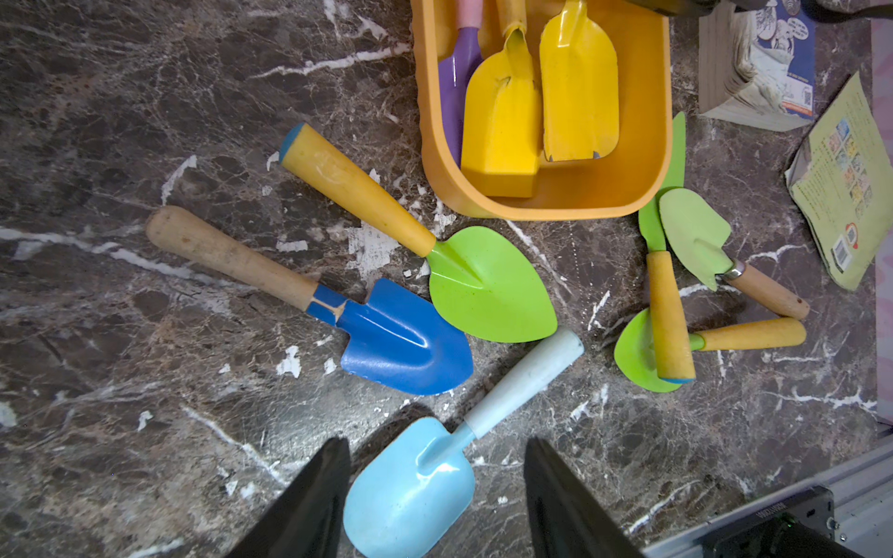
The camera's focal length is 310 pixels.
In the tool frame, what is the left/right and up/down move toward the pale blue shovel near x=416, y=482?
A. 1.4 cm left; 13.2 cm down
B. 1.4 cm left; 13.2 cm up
A
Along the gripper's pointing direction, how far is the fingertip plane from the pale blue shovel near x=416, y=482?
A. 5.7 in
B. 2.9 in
B
